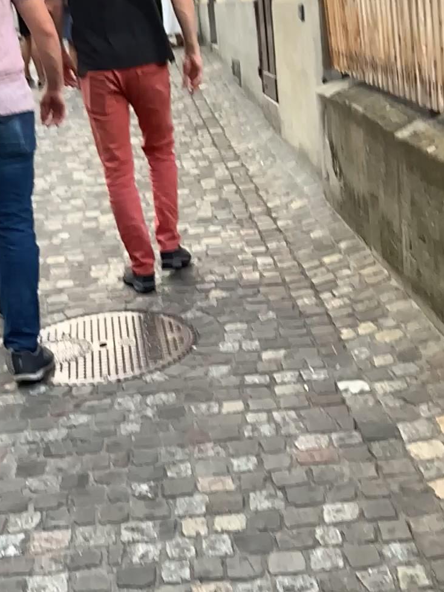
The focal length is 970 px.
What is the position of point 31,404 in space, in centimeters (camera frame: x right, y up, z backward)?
(-66, -37, -332)

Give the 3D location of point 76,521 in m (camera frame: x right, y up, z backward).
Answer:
(-0.39, -0.61, -2.61)

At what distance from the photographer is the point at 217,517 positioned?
2.58 m

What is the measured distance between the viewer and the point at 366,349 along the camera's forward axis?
11.5ft

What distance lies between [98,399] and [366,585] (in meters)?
1.34

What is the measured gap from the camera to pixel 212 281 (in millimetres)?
4316

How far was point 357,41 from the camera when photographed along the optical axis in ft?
14.9

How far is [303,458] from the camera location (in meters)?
2.84

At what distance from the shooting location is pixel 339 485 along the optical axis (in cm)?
269

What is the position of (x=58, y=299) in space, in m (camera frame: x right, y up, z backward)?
(-0.73, -0.02, -4.30)

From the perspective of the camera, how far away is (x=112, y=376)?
349cm

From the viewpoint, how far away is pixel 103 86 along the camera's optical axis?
4.04m

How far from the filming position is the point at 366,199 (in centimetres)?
441
